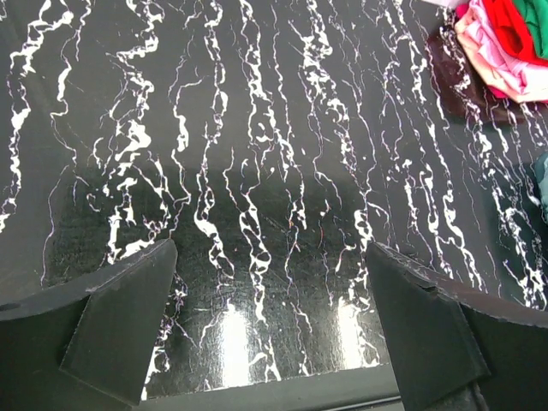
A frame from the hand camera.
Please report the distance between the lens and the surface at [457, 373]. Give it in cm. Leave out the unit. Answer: 7.8
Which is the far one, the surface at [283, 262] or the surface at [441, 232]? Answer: surface at [441, 232]
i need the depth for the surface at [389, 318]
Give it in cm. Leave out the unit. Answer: 13.2
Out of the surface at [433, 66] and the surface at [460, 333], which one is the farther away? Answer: surface at [433, 66]
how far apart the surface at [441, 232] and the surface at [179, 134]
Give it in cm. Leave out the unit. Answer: 41.0
